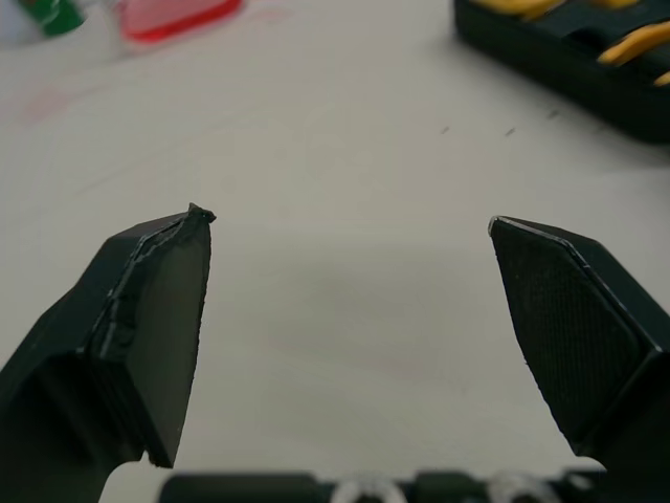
does the camera sit more than 20cm from pixel (596, 282)
A. No
B. Yes
Answer: A. No
Tell me the distance from the viewpoint to pixel (501, 236).
A. 9.6cm
B. 19.9cm
Answer: A. 9.6cm
what is distance between pixel (526, 357) and pixel (188, 377)
A. 42.4cm
B. 6.8cm
C. 12.5cm
D. 23.0cm
Answer: B. 6.8cm
What's nearer the camera in this picture, pixel (526, 357) or pixel (119, 277)?
A. pixel (526, 357)
B. pixel (119, 277)
Answer: B. pixel (119, 277)
Pixel (552, 247) is how far from the camera?
A. 27.8cm
B. 3.8cm
C. 7.4cm
D. 14.3cm
Answer: C. 7.4cm
